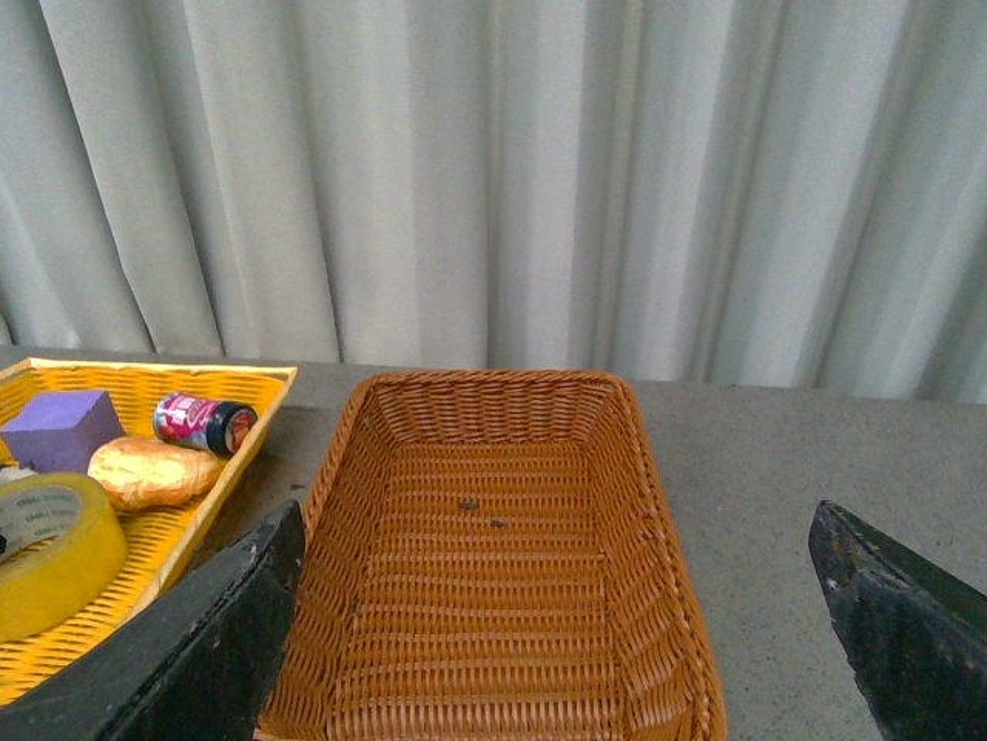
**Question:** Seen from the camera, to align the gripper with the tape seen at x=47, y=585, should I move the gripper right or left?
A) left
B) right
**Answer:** A)

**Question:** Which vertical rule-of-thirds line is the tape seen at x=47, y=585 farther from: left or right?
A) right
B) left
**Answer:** A)

